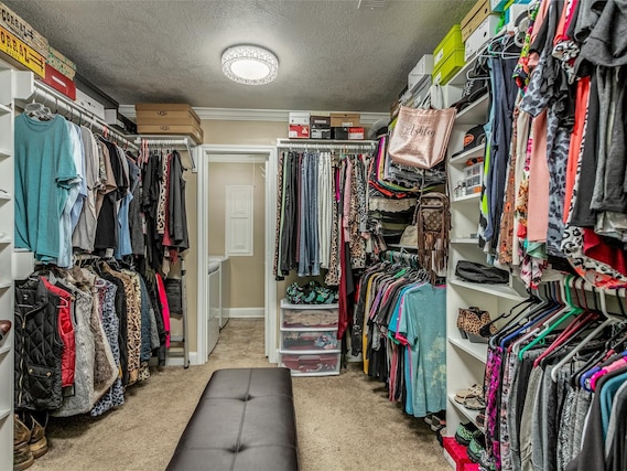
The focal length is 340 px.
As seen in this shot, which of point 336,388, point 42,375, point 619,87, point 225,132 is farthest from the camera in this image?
point 225,132

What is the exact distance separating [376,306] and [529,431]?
120 cm

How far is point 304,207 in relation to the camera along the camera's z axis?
2730mm

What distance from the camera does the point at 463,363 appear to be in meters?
1.89

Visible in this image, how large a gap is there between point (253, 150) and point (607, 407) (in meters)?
2.89

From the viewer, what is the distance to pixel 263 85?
2.71 m

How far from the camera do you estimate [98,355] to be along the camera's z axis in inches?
78.7

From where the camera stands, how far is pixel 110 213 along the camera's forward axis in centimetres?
225

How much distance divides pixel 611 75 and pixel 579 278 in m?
0.61

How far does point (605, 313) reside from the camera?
1.08 metres

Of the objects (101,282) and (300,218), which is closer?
(101,282)

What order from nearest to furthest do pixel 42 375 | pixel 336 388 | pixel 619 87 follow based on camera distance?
pixel 619 87 < pixel 42 375 < pixel 336 388

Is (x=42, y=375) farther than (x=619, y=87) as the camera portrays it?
Yes

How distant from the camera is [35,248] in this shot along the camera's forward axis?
1765mm

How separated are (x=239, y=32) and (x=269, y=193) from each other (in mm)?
1381

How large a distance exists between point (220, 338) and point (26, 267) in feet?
8.26

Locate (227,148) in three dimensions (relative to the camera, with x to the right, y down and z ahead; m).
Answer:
(-0.78, -0.79, 3.12)

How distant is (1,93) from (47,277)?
960 mm

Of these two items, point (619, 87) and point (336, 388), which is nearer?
point (619, 87)

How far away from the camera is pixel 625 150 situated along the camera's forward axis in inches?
27.5

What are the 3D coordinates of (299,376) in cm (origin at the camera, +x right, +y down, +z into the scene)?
(-12, 117, 284)

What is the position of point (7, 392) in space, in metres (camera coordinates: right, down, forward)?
(-1.49, 0.76, 1.65)

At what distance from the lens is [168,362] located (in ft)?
10.0
